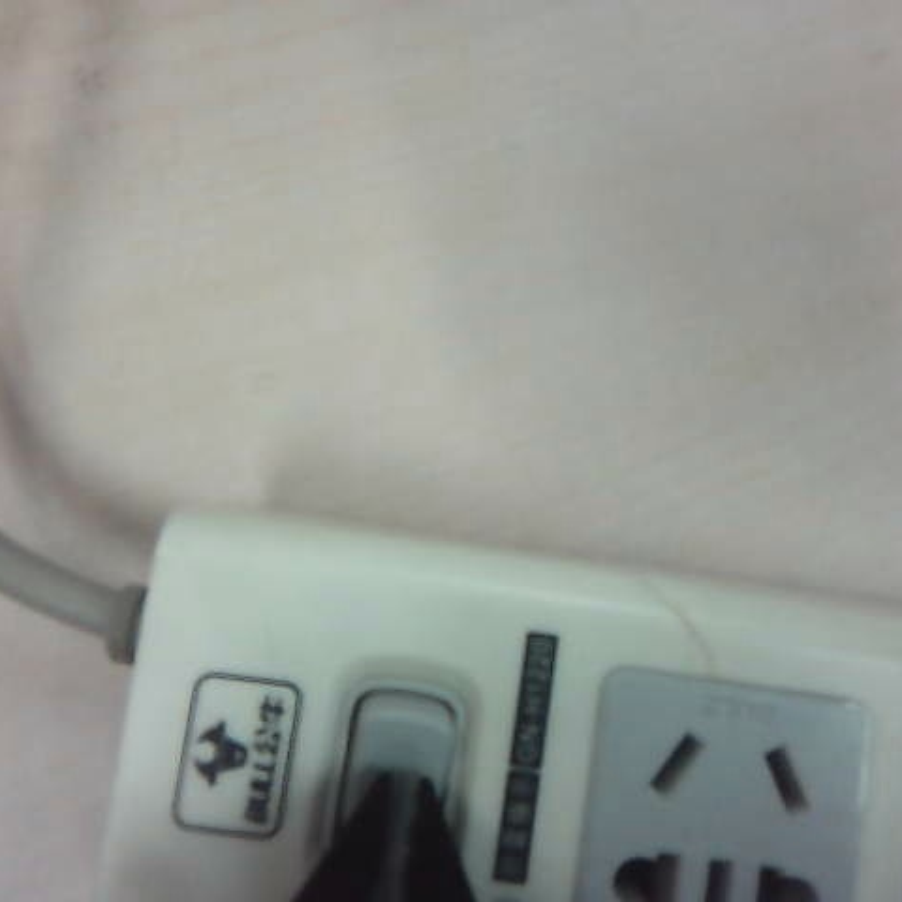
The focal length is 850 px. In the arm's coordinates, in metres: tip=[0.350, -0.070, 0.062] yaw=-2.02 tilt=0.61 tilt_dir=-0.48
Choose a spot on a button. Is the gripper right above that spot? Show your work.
Button: pixel (399, 754)
Where the gripper would land: (418, 727)
Error right in the image ~ 0.000 m
Error up in the image ~ 0.005 m (as if seen from straight overhead; perspective puts the point's pixel below the landing spot)
Image right, in the arm's axes = (cos(yaw), sin(yaw)) = (cos(-2.02), sin(-2.02)) = (-0.434, -0.901)
Image up, in the arm's axes = (-sin(yaw), cos(yaw)) = (0.901, -0.434)
Move = error right * image right + error up * image up = 0.000 * (-0.434, -0.901) + 0.005 * (0.901, -0.434) = (0.005, -0.002) m
Goal = tip + move = (0.350, -0.070) + (0.005, -0.002) = (0.355, -0.072) m
Length of the move = sqrt(0.005**2 + (-0.002)**2) = 0.005 m
Lined up (within 0.02 m)? 0.005 < 0.02, so yes
